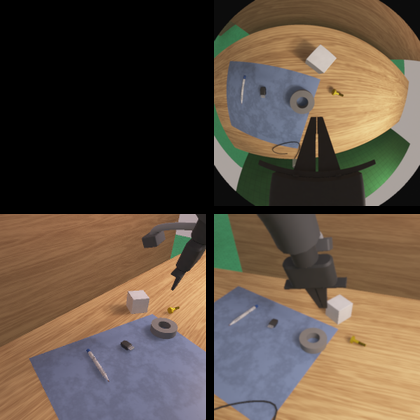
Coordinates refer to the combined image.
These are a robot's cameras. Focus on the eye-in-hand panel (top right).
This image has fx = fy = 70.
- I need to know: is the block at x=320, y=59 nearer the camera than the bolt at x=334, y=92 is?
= yes
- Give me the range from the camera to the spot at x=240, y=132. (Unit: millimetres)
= 196
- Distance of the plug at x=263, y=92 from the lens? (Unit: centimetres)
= 16.9
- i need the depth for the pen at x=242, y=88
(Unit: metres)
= 0.149
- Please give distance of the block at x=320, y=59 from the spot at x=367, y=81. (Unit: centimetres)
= 21.2
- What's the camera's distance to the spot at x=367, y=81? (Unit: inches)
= 9.3
